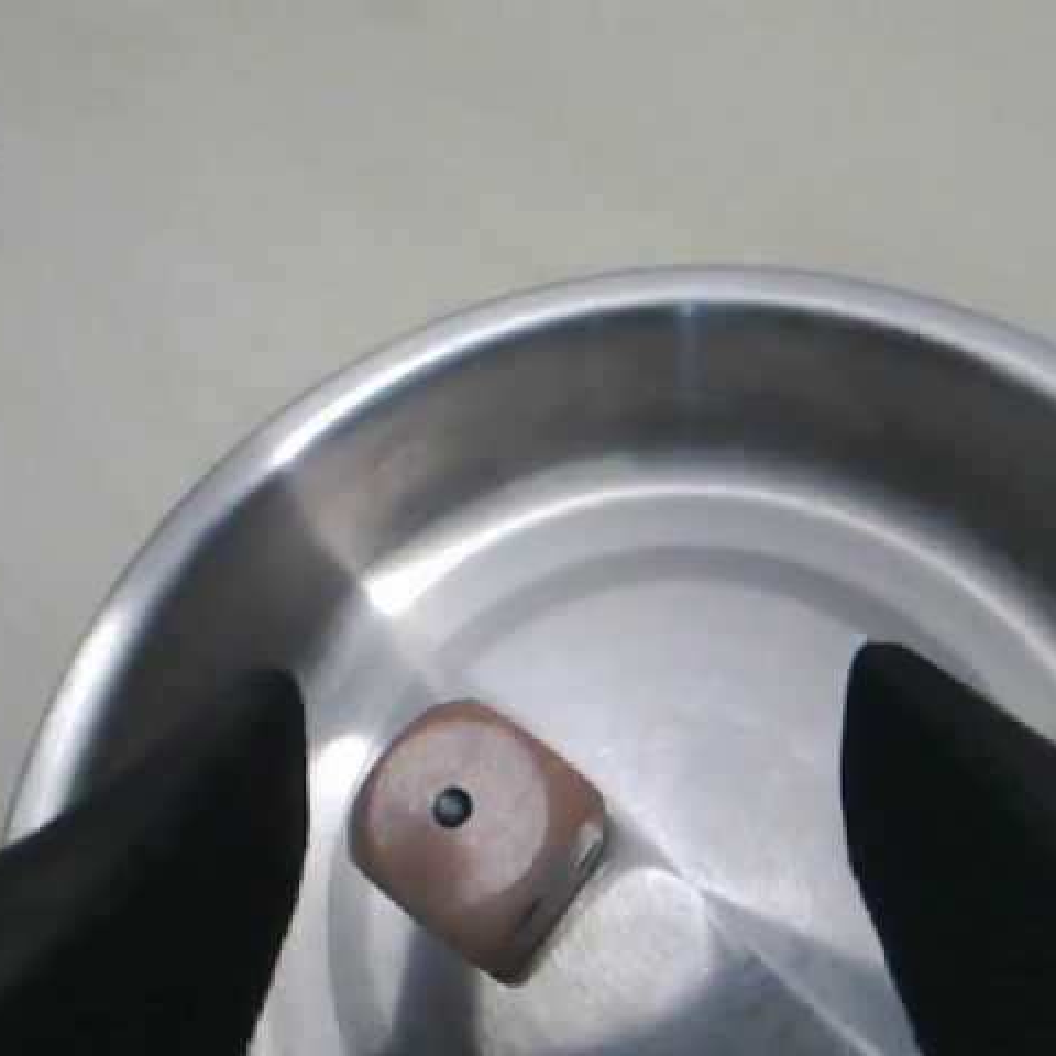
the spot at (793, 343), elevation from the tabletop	3.6 centimeters
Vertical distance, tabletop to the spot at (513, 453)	1.7 centimeters
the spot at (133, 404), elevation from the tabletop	0.0 centimeters
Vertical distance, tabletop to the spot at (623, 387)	2.5 centimeters
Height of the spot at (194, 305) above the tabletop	0.0 centimeters
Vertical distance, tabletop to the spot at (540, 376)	3.1 centimeters
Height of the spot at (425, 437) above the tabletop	2.9 centimeters
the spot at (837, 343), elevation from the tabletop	3.8 centimeters
